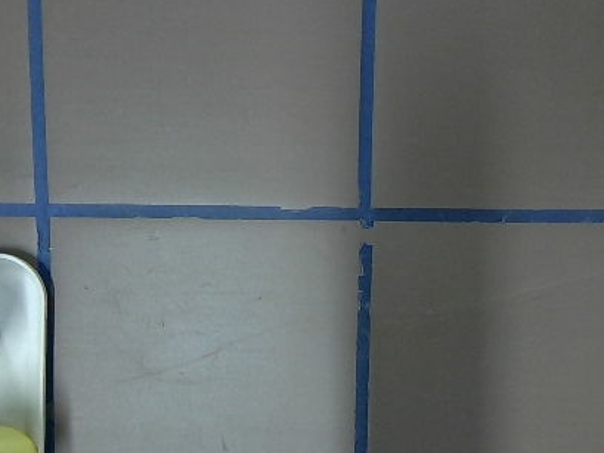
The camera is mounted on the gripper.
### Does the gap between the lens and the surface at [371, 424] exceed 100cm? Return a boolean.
False

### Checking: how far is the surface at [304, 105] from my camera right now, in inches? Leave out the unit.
20

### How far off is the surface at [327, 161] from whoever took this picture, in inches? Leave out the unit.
20

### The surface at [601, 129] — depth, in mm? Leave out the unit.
498

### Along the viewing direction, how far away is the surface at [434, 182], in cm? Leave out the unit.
50

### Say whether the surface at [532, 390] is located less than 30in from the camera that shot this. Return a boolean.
True

